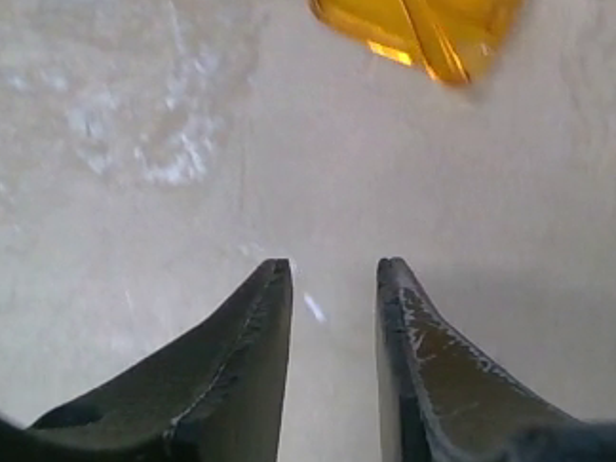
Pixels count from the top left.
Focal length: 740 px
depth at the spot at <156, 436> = 69 mm
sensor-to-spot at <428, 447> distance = 66 mm
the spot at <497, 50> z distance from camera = 216 mm
